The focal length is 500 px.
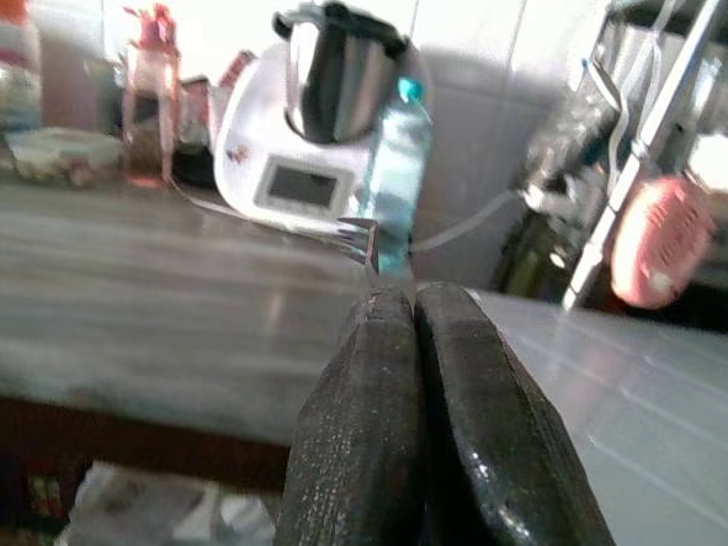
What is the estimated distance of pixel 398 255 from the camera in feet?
2.13

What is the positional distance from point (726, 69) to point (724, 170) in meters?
0.21

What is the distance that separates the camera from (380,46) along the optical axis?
27.17 inches

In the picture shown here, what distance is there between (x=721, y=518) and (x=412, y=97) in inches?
18.75

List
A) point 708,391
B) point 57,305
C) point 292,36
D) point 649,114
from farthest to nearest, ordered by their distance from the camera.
1. point 292,36
2. point 649,114
3. point 708,391
4. point 57,305

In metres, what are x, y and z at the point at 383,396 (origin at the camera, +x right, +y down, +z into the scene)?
(0.002, 0.015, 0.062)

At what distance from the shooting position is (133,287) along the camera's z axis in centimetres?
44.7

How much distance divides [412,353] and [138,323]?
14.69 inches

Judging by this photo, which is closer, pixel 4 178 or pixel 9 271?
pixel 9 271

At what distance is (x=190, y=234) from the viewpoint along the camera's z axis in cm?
60.8

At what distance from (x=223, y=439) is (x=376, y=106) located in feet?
1.81

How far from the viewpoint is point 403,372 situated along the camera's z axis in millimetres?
66

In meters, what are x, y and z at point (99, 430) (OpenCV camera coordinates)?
(-0.176, 0.104, 0.326)

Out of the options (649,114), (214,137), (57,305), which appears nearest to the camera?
(57,305)

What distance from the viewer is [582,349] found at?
1.719ft

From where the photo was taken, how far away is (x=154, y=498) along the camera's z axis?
30.38 inches

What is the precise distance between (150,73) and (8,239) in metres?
0.37

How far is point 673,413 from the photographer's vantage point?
1.402 feet

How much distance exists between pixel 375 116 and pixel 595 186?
33.7cm

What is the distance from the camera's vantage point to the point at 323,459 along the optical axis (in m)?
0.06

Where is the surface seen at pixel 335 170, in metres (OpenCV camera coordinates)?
(-0.040, -0.145, 0.699)

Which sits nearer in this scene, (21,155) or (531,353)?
(531,353)

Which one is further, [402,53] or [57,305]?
[402,53]
